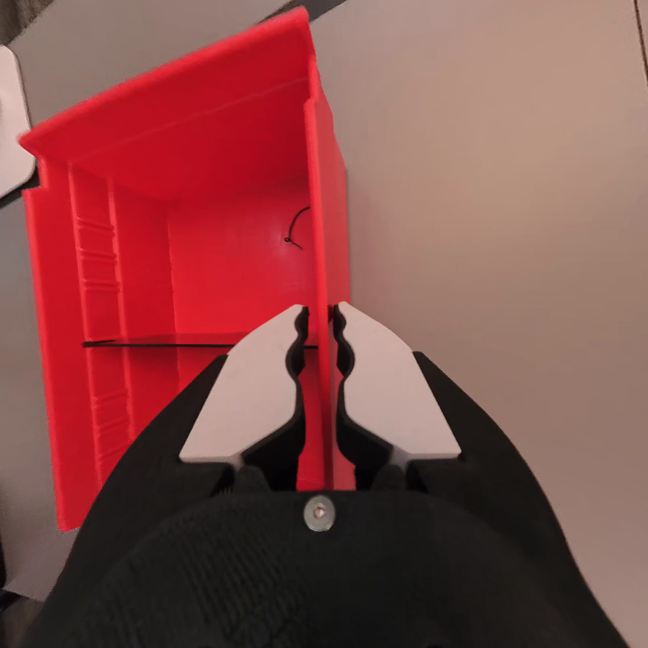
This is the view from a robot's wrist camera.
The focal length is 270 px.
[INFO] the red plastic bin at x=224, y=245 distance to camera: 9.9 inches
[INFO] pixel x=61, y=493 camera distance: 7.7 inches
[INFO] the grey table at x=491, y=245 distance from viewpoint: 7.3 inches
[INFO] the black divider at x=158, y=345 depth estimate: 7.9 inches
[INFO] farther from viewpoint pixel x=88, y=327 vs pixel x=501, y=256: pixel x=88, y=327
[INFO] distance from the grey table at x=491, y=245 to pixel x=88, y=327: 11.9 inches
